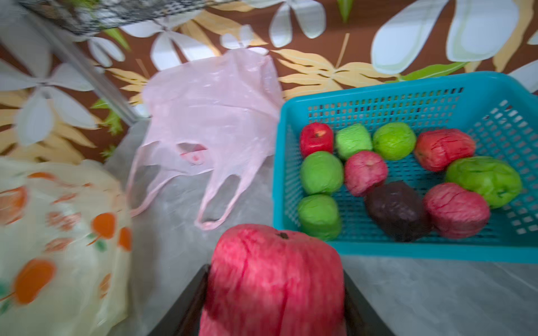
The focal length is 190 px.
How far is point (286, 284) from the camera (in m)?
0.06
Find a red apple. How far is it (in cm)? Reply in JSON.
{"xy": [276, 279], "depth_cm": 6.3}
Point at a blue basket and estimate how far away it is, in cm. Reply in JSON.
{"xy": [378, 87], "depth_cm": 32.8}
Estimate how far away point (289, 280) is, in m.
0.06
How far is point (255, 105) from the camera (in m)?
0.36
